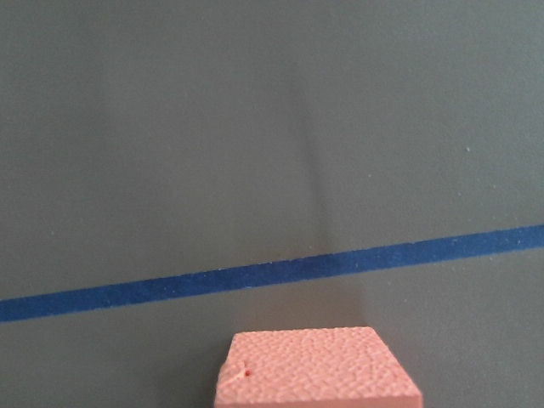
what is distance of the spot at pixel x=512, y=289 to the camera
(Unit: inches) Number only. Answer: 6.7
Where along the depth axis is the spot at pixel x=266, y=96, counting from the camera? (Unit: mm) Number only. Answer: 171
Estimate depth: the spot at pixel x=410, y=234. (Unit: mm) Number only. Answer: 170
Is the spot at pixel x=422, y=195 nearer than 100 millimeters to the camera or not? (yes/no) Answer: no
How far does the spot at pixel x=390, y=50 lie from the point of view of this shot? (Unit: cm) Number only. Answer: 17.0
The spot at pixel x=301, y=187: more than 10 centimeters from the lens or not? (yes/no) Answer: yes
